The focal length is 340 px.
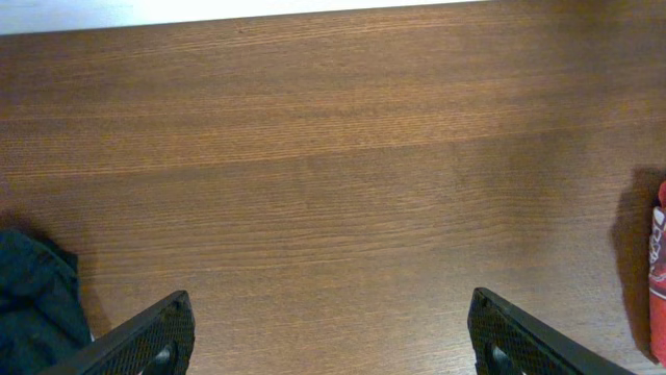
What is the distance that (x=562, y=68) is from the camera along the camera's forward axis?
0.354 meters

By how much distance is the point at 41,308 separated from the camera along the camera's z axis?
0.288m

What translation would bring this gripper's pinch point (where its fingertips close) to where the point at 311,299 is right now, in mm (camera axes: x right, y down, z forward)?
(-20, 72, 224)

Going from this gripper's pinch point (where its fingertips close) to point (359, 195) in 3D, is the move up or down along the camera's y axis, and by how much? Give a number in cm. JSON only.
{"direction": "up", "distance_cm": 2.7}

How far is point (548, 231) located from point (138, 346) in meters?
0.369

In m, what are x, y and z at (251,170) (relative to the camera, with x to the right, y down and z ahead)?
(-0.081, -0.017, 0.329)

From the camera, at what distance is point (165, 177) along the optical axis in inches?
12.76

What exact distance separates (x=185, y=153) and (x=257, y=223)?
0.321 feet

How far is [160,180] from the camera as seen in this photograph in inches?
12.74

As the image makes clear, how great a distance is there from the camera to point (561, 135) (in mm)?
346

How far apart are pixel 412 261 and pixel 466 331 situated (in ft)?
0.277

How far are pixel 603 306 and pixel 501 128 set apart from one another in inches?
7.98

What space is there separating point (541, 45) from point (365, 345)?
14.05 inches

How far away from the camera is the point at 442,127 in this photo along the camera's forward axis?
341 mm

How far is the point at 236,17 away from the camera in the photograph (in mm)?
342

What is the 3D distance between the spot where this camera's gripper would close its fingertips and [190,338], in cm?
4.1

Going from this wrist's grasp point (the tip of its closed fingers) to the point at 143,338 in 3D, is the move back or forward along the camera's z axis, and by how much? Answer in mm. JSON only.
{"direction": "back", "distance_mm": 24}

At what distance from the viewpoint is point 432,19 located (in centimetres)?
35.2

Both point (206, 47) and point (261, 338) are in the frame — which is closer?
point (261, 338)

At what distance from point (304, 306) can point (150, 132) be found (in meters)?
0.225

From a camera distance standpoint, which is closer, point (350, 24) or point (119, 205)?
point (119, 205)

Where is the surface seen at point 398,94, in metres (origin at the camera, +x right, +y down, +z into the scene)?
(0.065, -0.095, 0.343)

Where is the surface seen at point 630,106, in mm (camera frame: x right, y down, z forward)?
(312, -86, 353)

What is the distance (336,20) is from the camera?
0.348 m
